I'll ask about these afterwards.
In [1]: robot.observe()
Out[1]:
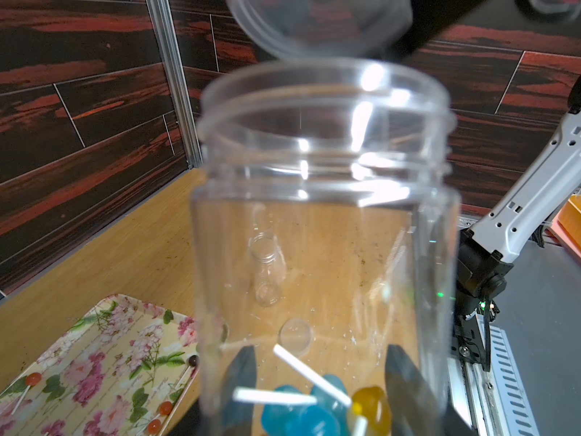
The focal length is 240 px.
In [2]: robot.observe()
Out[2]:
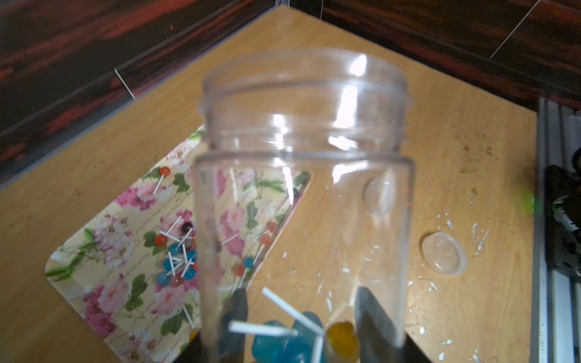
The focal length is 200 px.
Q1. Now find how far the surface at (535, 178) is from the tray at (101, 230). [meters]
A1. About 0.711m

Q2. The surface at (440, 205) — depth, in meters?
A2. About 0.332m

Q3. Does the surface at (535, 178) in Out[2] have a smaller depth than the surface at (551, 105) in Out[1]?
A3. Yes

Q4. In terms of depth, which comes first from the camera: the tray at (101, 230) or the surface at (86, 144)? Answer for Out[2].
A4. The tray at (101, 230)

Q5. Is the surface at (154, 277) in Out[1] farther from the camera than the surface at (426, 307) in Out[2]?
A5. Yes

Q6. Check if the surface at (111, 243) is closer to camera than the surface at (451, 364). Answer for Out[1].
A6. No

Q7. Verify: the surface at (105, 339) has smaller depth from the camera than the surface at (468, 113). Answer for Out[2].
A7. Yes

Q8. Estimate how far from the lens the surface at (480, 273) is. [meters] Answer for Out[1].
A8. About 0.335m

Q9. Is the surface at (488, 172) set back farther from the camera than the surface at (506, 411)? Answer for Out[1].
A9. Yes

